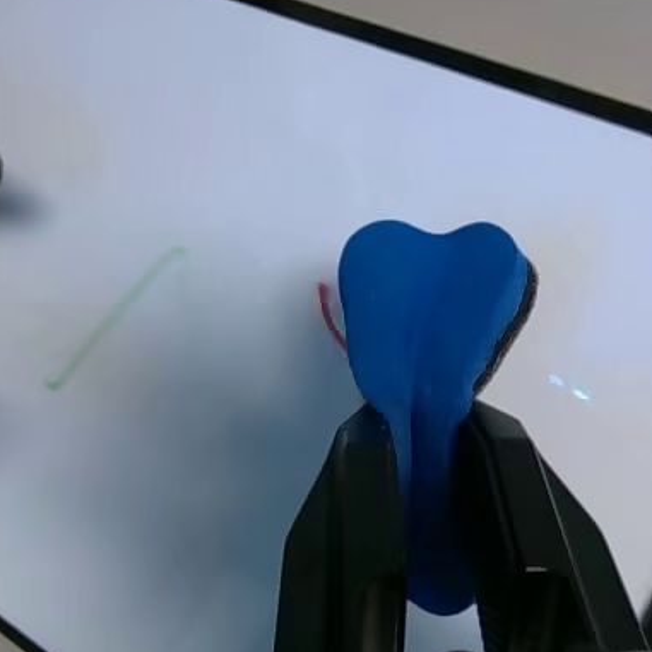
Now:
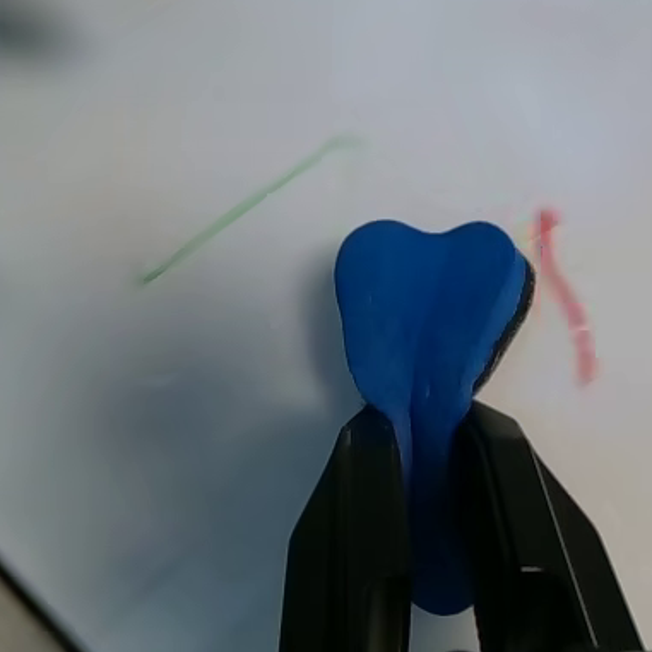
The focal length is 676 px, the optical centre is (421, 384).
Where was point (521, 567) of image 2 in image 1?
on the gripper
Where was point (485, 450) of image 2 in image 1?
on the gripper
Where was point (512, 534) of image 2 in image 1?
on the gripper
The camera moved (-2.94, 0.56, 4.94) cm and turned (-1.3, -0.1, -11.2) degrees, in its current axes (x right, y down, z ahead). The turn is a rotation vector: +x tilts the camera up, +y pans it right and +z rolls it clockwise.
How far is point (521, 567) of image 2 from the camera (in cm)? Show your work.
Same point in image 1: it moves with the camera, so can't triangulate
Depth ≈ 8.7 cm
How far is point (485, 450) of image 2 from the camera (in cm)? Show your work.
Same point in image 1: it moves with the camera, so can't triangulate
Depth ≈ 11.0 cm
